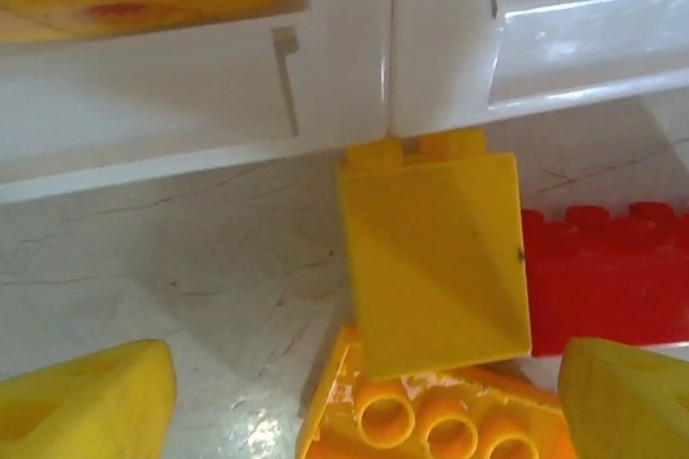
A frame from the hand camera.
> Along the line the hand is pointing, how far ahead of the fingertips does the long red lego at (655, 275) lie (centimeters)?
1.1 cm.
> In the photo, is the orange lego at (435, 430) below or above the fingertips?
Below.
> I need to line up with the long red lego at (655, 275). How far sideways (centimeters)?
5.6 cm right.
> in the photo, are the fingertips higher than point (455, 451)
Yes.
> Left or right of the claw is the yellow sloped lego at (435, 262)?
Right.
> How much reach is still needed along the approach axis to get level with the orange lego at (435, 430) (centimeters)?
1.1 cm.
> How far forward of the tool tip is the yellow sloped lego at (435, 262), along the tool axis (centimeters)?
0.8 cm.
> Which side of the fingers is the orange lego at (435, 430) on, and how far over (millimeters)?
16 mm right.
